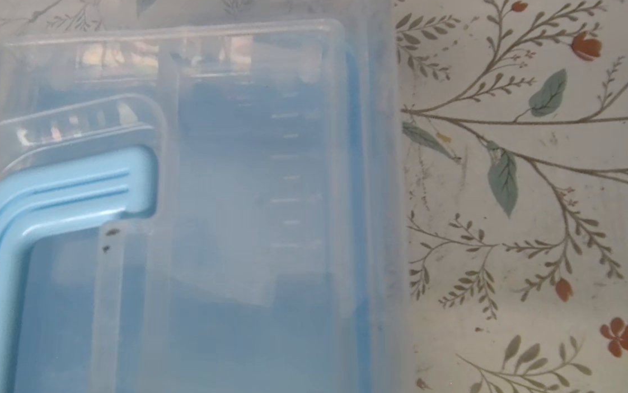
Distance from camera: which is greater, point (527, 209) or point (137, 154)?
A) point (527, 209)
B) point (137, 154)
A
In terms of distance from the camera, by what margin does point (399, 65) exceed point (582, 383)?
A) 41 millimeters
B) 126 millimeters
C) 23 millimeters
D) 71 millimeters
A
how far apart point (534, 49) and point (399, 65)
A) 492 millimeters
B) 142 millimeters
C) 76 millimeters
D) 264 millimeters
C
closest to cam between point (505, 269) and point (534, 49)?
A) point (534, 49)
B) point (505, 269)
B
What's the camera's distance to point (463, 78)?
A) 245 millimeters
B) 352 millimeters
A
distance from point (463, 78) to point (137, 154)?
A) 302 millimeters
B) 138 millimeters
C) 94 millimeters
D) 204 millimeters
D
